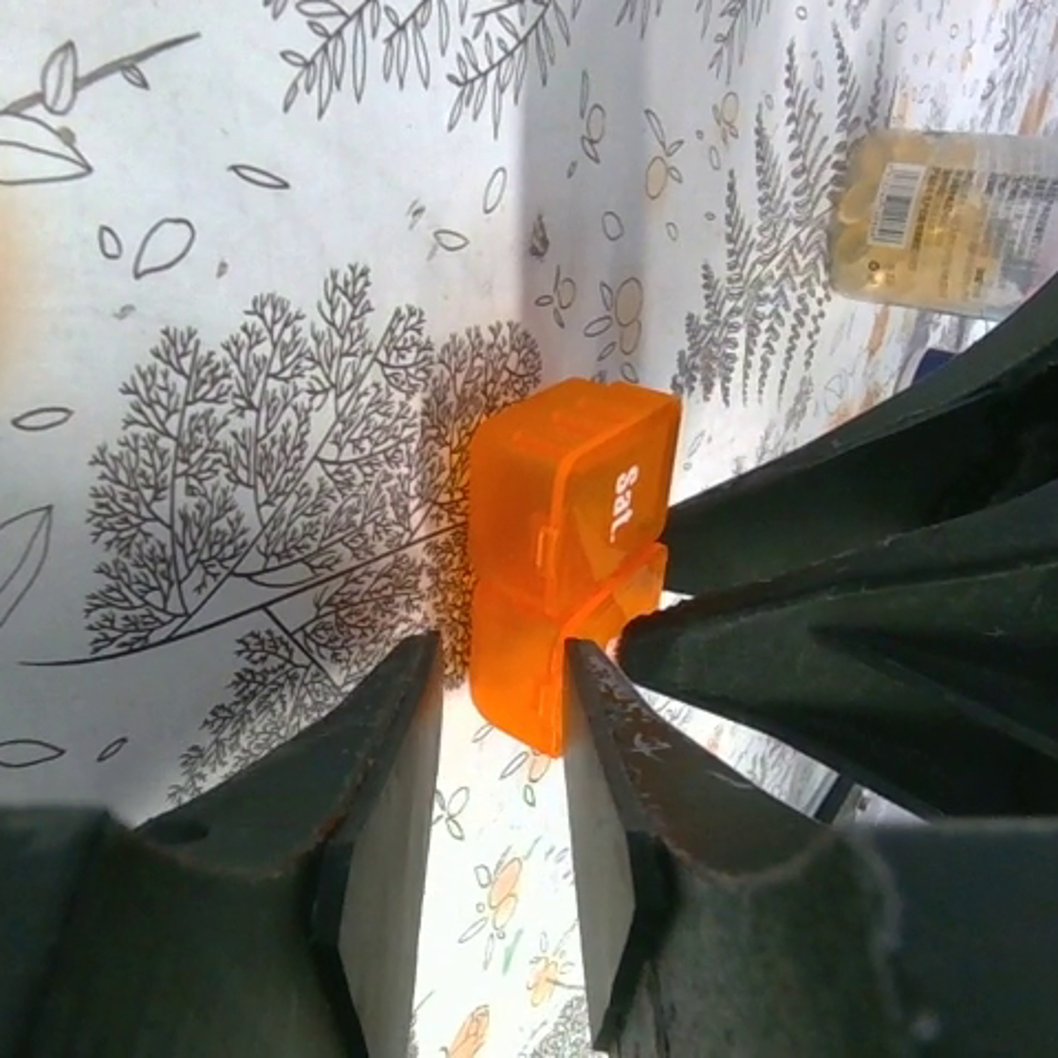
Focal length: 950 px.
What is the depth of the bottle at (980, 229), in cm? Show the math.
True size ≈ 4.9 cm
Opposite edges: (967, 313), (995, 134)
Size in the image = √((995 − 967)² + (313 − 134)²) = 181 px
Distance = focal length × true size / size in the image = 950 × 4.9 / 181 = 25.7 cm
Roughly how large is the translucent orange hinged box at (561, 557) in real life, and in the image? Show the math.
True size ≈ 6.4 cm
Opposite edges: (542, 752), (580, 379)
Size in the image = √((580 − 542)² + (752 − 379)²) = 375 px
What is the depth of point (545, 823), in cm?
23.1
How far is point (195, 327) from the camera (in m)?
0.106
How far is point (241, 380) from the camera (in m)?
0.114
